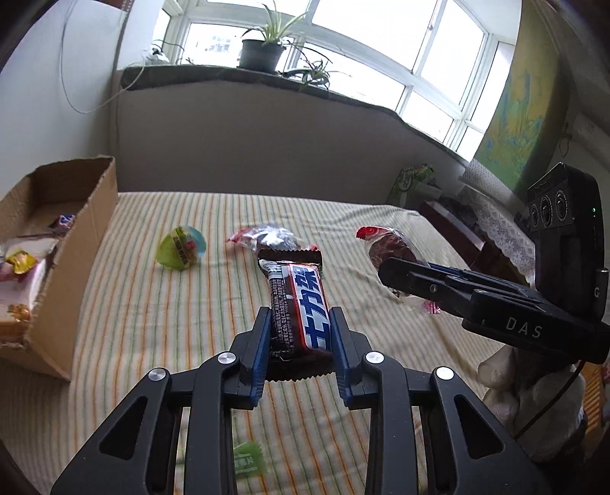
The depth at pixel column 240, row 381 is 2.7 inches.
In terms of distance to the camera, between pixel column 462, row 422 and pixel column 393, row 124 the larger belongs to pixel column 393, row 124.
The camera is separated from pixel column 212, row 136 by 23.8 inches.
From the viewpoint of this photo, pixel column 292, row 158 is 28.9 inches away.
Along the optical axis, pixel column 228, row 130 is offset behind pixel column 407, row 355 by 16.1 inches.
